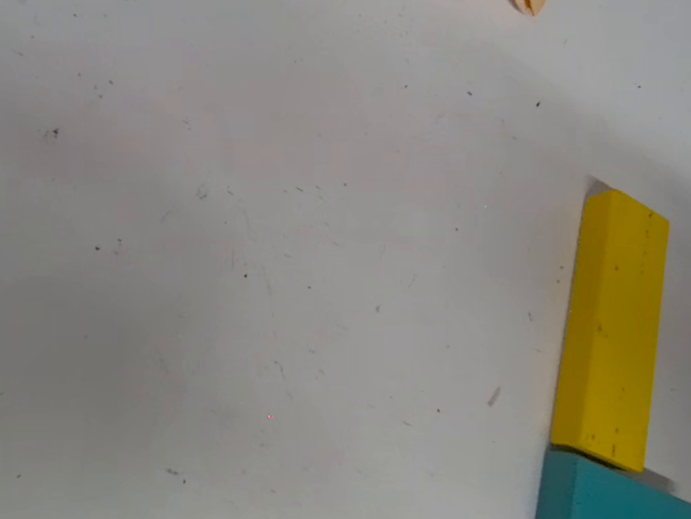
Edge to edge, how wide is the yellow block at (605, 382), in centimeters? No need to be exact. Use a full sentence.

Side to side, the width of the yellow block at (605, 382) is about 3 cm.

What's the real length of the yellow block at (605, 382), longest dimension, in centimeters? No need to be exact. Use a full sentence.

Physically, the yellow block at (605, 382) is about 9 cm in length.

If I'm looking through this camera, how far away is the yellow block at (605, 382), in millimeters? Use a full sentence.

The camera sees the yellow block at (605, 382) at a depth of 235 mm.

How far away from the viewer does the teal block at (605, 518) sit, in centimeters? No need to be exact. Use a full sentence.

The camera is separated from the teal block at (605, 518) by 22 cm.

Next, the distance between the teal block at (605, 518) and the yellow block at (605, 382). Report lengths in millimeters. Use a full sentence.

Between the teal block at (605, 518) and the yellow block at (605, 382), the distance is 41 mm.

